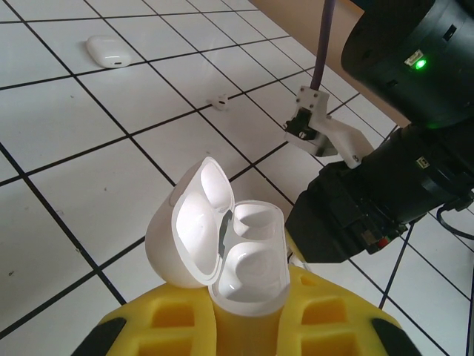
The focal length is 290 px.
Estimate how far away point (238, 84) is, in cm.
44.1
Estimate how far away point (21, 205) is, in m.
0.220
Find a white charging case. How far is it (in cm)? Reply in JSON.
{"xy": [221, 245], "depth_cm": 8.4}
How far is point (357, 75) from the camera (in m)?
0.147
